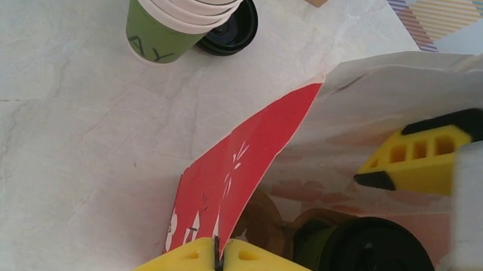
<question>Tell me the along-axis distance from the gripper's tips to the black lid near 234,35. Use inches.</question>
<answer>Around 13.3 inches to go.</answer>
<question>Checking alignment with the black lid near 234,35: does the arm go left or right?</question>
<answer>My answer: right.</answer>
